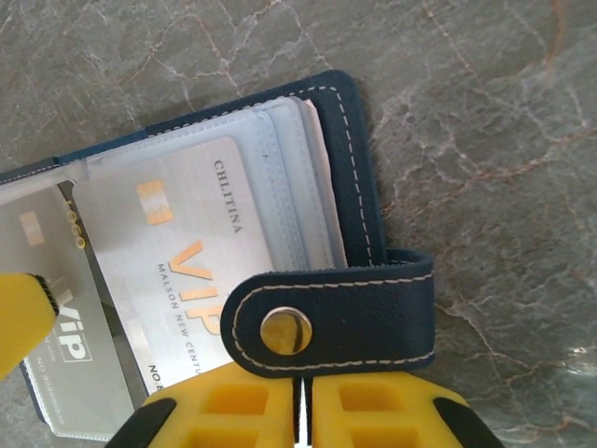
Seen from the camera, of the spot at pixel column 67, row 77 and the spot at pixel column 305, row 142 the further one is the spot at pixel column 67, row 77.
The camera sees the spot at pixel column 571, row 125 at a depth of 2.7 inches.
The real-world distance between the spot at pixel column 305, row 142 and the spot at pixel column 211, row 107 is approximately 1.3 inches.
